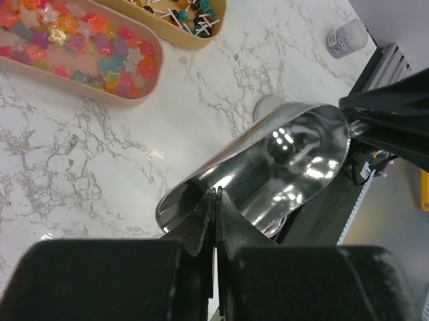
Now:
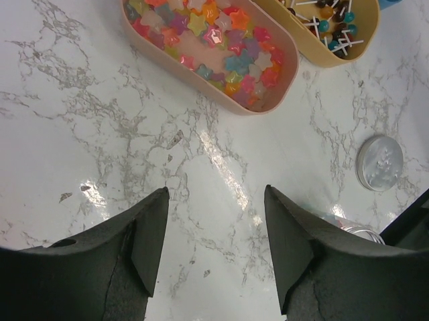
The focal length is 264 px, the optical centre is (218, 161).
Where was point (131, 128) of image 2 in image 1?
[21, 144]
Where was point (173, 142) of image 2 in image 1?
[71, 147]
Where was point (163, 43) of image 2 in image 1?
[30, 59]
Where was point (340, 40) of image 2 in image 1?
[200, 23]
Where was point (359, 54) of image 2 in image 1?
[218, 30]
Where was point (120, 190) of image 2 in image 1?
[28, 205]
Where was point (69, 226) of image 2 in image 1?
out of view
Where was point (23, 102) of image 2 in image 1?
out of view
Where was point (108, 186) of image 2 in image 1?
[13, 204]
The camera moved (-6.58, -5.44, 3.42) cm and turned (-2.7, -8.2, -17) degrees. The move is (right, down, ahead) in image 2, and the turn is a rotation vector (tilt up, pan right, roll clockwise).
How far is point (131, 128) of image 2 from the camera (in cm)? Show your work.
In image 1: (21, 144)
Lens distortion: small
Corrected for the turn = (21, 144) rotated by (2.7, 8.2, 17) degrees = (86, 86)
Disparity in x = 86 − 131 = -45 px
Pixels from centre = 86 − 218 = -132 px
Depth = (focal length × move right − pixels from centre × move ahead) ÷ disparity = (264 × (-6.58) − (-132) × 3.42) ÷ (-45) = (-1737.12 − (-451.44)) ÷ (-45) = -1285.68 ÷ (-45) = 28.6 cm
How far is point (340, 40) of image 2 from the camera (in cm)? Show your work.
In image 1: (200, 23)
Lens distortion: small
Corrected for the turn = (200, 23) rotated by (2.7, 8.2, 17) degrees = (282, 12)
Disparity in x = 282 − 340 = -58 px
Pixels from centre = 282 − 218 = 64 px
Depth = (focal length × move right − pixels from centre × move ahead) ÷ disparity = (264 × (-6.58) − 64 × 3.42) ÷ (-58) = (-1737.12 − 218.88) ÷ (-58) = -1956 ÷ (-58) = 33.7 cm
